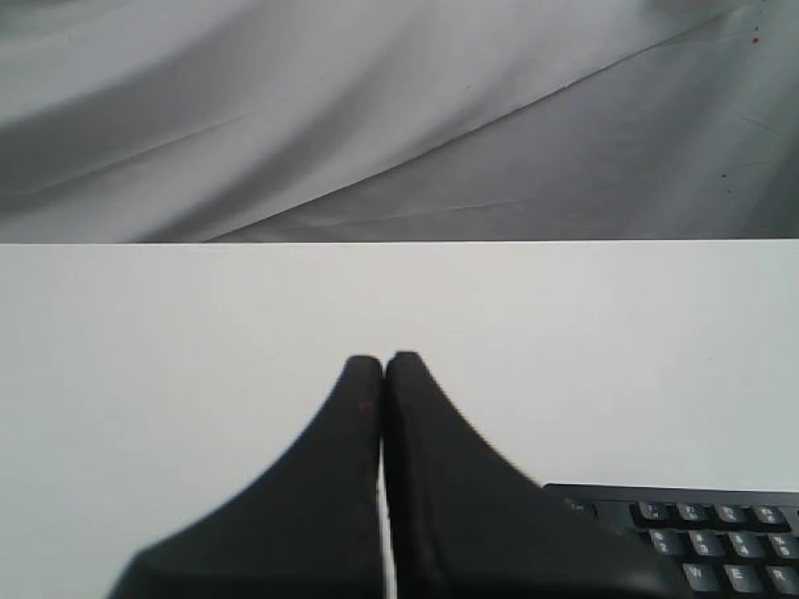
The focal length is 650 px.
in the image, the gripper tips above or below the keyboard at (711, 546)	above
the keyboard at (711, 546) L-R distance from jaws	15.0 cm to the right
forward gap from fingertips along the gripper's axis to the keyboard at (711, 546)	13.1 cm
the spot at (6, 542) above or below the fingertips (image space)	below
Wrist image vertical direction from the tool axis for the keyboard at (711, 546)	down
